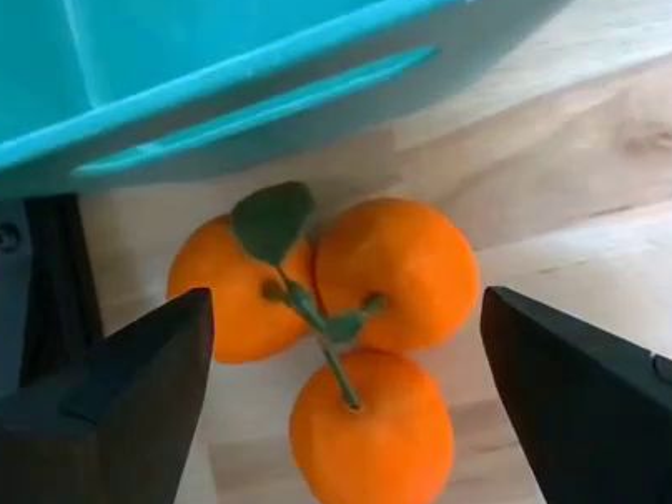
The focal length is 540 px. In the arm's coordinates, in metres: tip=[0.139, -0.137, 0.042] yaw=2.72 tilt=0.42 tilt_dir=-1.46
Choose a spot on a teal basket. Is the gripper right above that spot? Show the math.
Teal basket: at (60, 50)
Where the gripper would land: (364, 290)
Offset right in the picture ≈ -0.105 m
Offset up in the picture ≈ 0.076 m
Picture right, in the arm's axes = (cos(yaw), sin(yaw)) = (cos(2.72), sin(2.72)) = (-0.912, 0.409)
Picture up, in the arm's axes = (-sin(yaw), cos(yaw)) = (-0.409, -0.912)
Move = offset right * picture right + offset up * picture up = -0.105 * (-0.912, 0.409) + 0.076 * (-0.409, -0.912) = (0.065, -0.112) m
New position = tip + move = (0.139, -0.137) + (0.065, -0.112) = (0.204, -0.249) m
Distance to move = sqrt(0.065^2 + (-0.112)^2) = 0.129 m
Lined up (within 0.02 m)? 0.129 >= 0.02, so no
